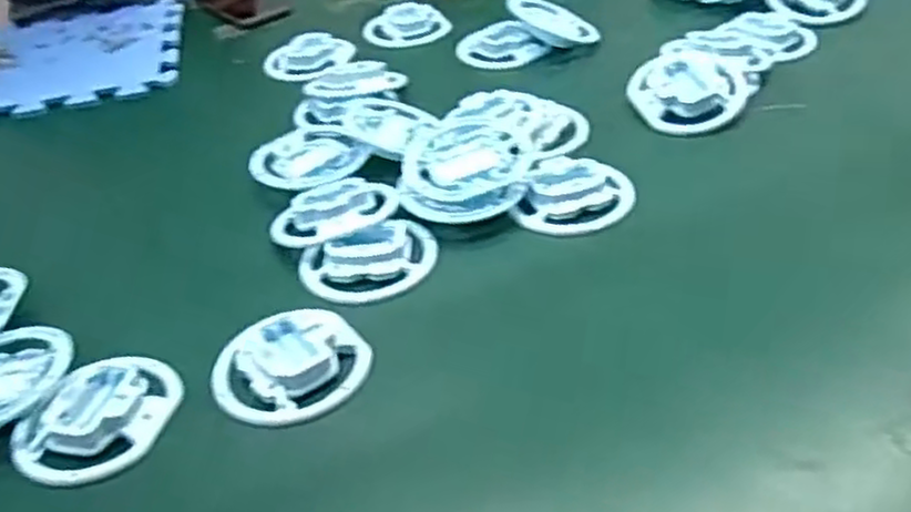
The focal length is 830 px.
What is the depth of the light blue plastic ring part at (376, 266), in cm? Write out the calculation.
Opposite edges: (304, 287), (436, 240)
Actual span ≈ 10.5 cm
Span in pixels = √((436 - 304)² + (287 - 240)²) = 140 px
Depth = focal length × actual span / span in pixels = 830 × 10.5 / 140 = 62.2 cm
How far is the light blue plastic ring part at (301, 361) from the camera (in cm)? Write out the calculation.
Opposite edges: (212, 368), (371, 367)
Actual span ≈ 10.7 cm
Span in pixels = √((371 - 212)² + (368 - 367)²) = 159 px
Depth = focal length × actual span / span in pixels = 830 × 10.7 / 159 = 55.9 cm
